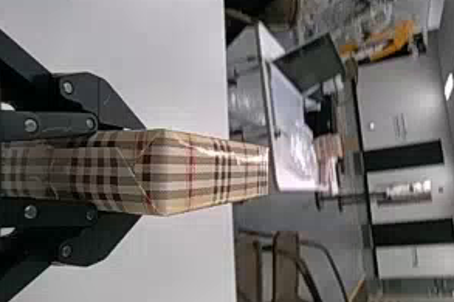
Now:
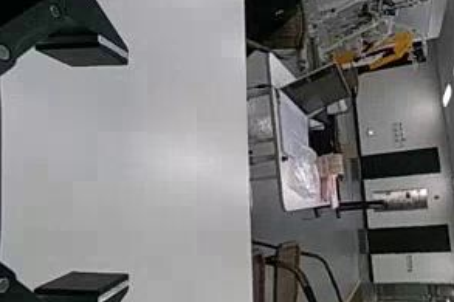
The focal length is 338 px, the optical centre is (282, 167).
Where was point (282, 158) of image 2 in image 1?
[275, 134]
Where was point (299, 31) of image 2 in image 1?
[292, 8]
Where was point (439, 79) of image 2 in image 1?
[440, 70]
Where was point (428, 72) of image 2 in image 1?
[429, 62]
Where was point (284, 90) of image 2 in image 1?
[275, 64]
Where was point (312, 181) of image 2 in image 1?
[308, 163]
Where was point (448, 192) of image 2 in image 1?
[452, 185]
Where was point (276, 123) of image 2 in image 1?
[267, 98]
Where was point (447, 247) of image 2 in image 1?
[452, 240]
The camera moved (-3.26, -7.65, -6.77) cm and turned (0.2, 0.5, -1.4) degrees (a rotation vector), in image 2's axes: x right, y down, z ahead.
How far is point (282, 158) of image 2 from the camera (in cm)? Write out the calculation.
In image 1: (275, 134)
Lens distortion: small
With the camera's turn undone = (275, 134) rotated by (-0.2, -0.5, 1.4) degrees = (273, 135)
Parallax in y = 135 - 158 = -23 px
Pixels from centre = 135 - 167 = -32 px
Depth = (focal length * move down - pixels from centre * move ahead) / parallax = (338 * (-7.65) - (-32) * (-6.77)) / (-23) = (-2585.7 - 216.64) / (-23) = -2802.34 / (-23) = 121.8 cm
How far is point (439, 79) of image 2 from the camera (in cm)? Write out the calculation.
In image 1: (440, 70)
Lens distortion: small
With the camera's turn undone = (440, 70) rotated by (-0.2, -0.5, 1.4) degrees = (439, 75)
Parallax in y = 75 - 79 = -4 px, too small to triangulate
Depth by eye: about 792.1 cm
